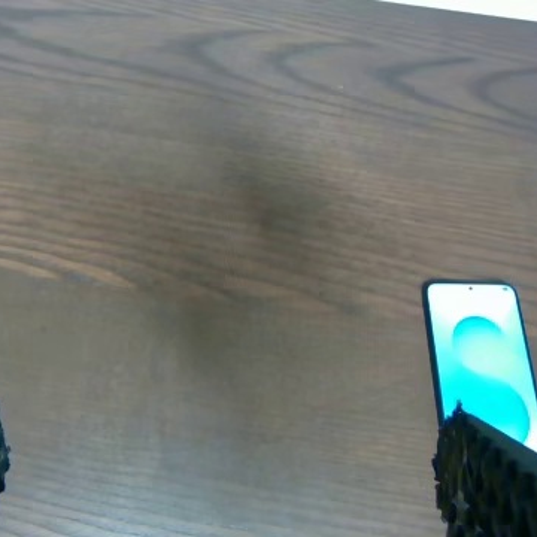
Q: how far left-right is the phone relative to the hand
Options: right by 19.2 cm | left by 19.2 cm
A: right by 19.2 cm
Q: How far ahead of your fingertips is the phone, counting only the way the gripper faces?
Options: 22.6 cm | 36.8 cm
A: 22.6 cm
